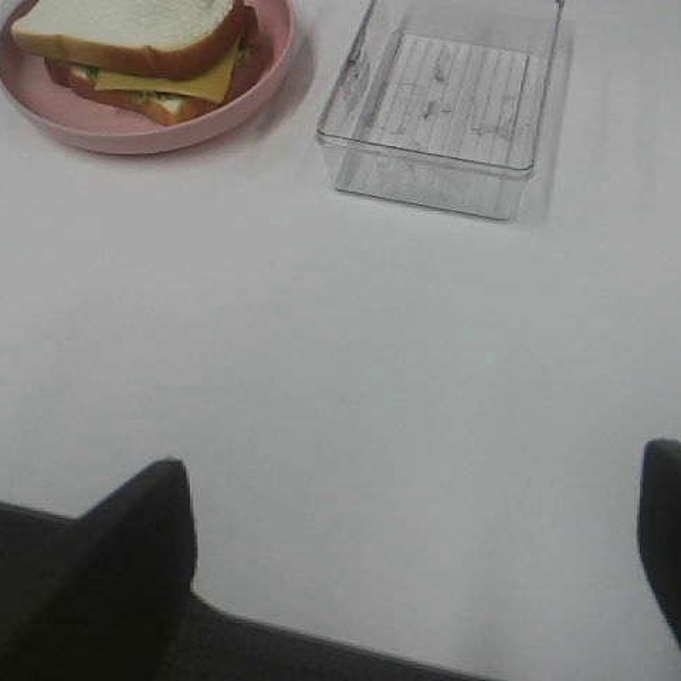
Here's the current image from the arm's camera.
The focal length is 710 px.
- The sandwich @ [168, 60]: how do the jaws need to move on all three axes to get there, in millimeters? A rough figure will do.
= left by 143; up by 61; forward by 383
